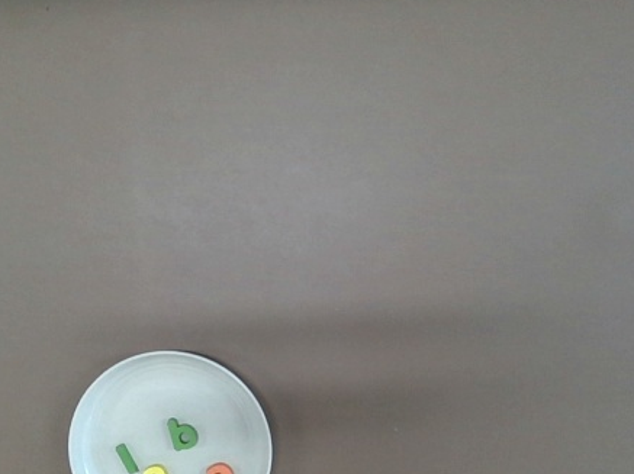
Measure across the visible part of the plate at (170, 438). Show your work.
Real size ≈ 19.9 cm
Opposite edges: (68, 449), (272, 449)
Size in the image = 272 - 68 = 204 px
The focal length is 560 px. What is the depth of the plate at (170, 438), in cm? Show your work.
Distance = focal length * real size / size in the image = 560 * 19.9 / 204 = 54.6 cm
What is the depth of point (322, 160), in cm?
52.7
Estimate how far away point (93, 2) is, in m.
0.525
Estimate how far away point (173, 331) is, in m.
0.555
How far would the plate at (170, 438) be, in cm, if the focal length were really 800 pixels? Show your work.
Distance = focal length * real size / size in the image = 800 * 19.9 / 204 = 78.0 cm
